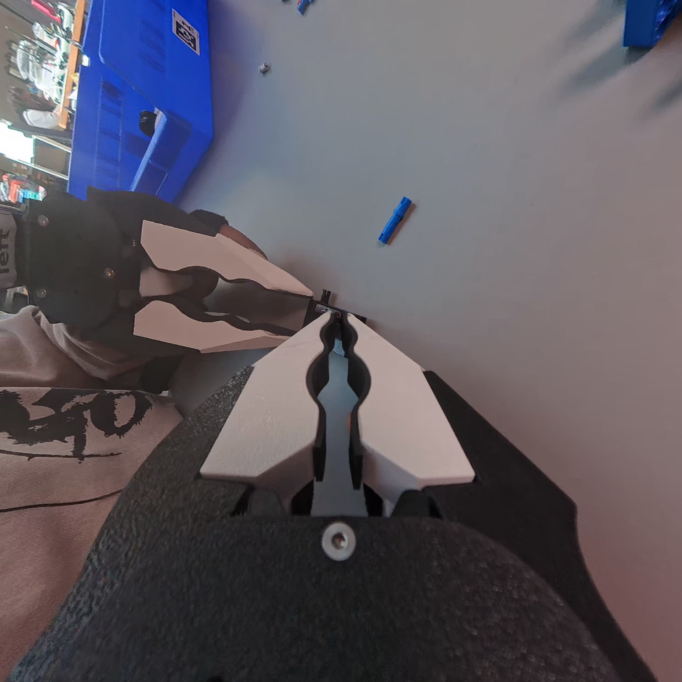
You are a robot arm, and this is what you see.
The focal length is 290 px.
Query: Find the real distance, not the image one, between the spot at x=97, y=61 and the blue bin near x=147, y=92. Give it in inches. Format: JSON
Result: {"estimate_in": 12.9}
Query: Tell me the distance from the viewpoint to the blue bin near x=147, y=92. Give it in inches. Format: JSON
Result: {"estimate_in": 10.5}
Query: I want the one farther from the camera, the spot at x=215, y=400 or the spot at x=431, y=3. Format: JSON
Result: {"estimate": "spot at x=431, y=3"}
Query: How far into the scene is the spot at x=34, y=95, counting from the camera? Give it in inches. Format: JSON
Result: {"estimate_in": 129.4}
